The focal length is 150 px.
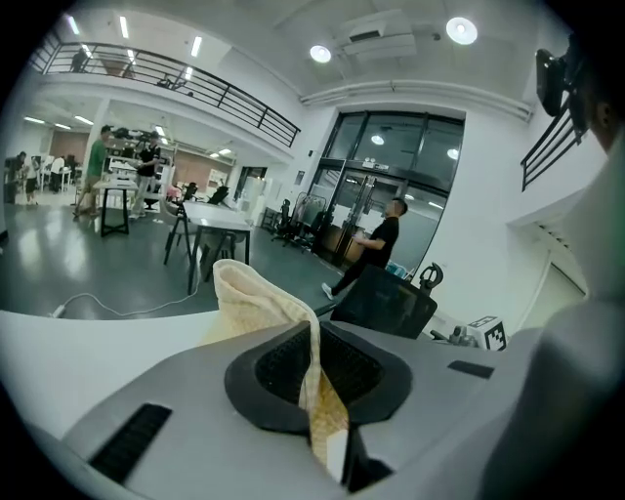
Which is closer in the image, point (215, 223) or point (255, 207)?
point (215, 223)

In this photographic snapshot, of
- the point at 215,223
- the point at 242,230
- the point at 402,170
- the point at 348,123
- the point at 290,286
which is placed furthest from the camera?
the point at 348,123

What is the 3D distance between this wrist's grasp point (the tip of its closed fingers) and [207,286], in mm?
1813

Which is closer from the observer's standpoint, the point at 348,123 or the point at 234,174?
the point at 348,123

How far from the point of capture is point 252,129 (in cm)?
322.5

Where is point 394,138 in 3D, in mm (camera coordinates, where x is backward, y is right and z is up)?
(-2936, 2027, 2790)

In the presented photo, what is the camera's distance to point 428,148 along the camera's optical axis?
2.452 meters

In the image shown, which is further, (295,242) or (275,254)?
(295,242)

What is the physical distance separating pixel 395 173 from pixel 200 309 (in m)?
4.047

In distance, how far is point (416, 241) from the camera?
2679 millimetres

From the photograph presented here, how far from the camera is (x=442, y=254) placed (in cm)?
211.0

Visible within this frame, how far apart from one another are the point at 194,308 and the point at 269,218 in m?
4.039

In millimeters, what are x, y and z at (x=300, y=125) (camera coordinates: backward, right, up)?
(-4336, -472, 4376)

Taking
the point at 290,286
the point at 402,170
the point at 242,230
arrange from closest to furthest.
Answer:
the point at 242,230 → the point at 290,286 → the point at 402,170

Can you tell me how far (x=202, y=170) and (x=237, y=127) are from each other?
3438 millimetres

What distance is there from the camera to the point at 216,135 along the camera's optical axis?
3226 mm

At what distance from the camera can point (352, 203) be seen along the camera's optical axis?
3.565m

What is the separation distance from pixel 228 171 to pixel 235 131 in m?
3.235

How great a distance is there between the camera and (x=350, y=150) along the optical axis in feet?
11.895

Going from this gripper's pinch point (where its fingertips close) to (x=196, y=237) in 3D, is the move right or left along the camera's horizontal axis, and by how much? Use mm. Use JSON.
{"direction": "left", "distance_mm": 1067}

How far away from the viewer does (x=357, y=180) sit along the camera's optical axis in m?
3.467

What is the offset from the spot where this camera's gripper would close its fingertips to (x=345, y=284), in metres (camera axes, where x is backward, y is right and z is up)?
(-2.026, 0.463, -0.486)

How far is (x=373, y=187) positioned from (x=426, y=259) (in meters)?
1.981

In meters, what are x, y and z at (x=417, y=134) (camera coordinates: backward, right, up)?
(-2.562, 2.484, 2.742)

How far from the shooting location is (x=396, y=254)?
2919mm

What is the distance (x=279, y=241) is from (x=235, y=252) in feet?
5.500

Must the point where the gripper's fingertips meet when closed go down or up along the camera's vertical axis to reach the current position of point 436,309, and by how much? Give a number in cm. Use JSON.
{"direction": "down", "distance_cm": 28.3}
